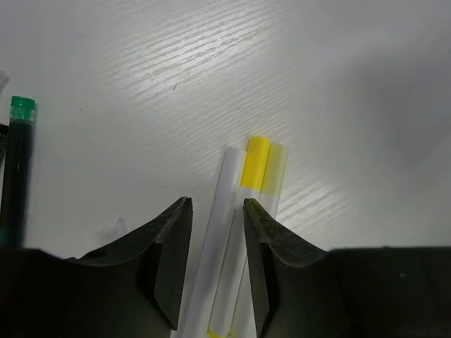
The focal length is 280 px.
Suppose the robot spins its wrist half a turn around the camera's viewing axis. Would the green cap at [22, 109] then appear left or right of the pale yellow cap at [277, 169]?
Right
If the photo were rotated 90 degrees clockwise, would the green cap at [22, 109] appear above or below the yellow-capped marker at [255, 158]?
Above
